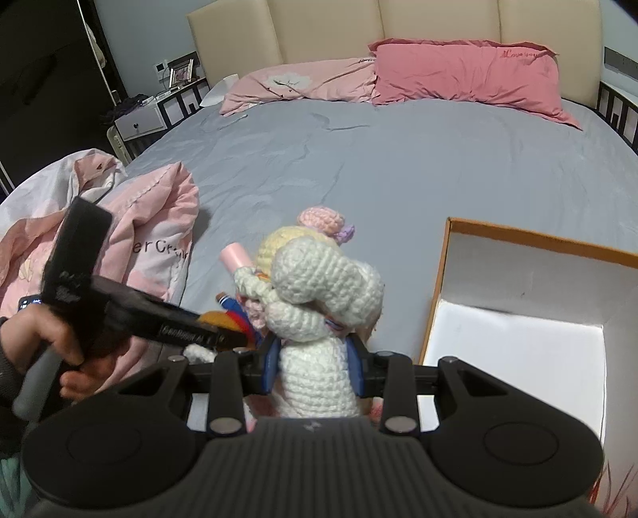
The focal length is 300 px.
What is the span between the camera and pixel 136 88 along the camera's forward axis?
56.51 inches

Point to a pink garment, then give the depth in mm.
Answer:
[152,223], 384 mm

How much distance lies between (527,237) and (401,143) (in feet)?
1.43

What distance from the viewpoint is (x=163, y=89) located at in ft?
4.57

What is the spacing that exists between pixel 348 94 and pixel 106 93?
5.465 feet

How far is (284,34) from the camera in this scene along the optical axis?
0.96 m

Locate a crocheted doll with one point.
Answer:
(319, 303)

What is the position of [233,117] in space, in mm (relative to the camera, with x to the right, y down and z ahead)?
(-286, -520, 912)

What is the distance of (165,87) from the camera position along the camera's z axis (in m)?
1.38

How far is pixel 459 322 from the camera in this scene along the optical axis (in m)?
0.27

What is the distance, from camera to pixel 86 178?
37.0 cm

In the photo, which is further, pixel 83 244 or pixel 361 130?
pixel 361 130

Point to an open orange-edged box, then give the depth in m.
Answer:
(530, 247), 0.191 m

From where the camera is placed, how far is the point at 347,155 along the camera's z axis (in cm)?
55.4

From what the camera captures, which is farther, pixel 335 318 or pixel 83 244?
pixel 83 244

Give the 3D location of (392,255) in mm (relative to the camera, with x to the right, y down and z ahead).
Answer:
(94, -15, 361)

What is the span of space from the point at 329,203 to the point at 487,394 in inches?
16.20

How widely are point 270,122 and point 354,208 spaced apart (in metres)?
0.53

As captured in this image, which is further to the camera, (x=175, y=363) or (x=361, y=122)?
(x=361, y=122)

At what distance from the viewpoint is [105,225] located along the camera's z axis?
0.592 feet
